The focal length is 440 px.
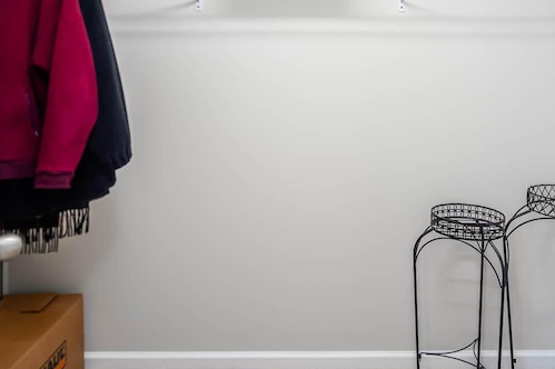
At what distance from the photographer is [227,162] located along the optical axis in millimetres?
1961

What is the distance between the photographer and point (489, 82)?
73.6 inches

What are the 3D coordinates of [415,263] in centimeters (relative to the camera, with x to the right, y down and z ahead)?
(59, 34, 186)

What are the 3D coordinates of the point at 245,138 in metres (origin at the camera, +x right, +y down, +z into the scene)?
(-0.14, -0.21, 1.95)

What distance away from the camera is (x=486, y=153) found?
1.90 m

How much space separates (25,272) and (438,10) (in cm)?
216

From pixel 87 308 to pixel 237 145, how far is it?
3.27 feet

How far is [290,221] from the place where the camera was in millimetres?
1979

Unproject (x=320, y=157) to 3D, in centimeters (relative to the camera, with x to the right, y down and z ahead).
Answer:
(19, -12, 194)

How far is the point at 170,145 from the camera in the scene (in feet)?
6.42

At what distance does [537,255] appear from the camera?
193cm

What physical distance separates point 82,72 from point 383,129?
1226 millimetres

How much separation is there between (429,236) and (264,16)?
1225 millimetres

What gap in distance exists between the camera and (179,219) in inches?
78.4

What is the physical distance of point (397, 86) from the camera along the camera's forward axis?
1.89m

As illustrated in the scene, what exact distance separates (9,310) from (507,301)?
2.04 meters

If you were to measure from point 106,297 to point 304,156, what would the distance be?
3.58 feet

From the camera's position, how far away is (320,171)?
1.95 metres
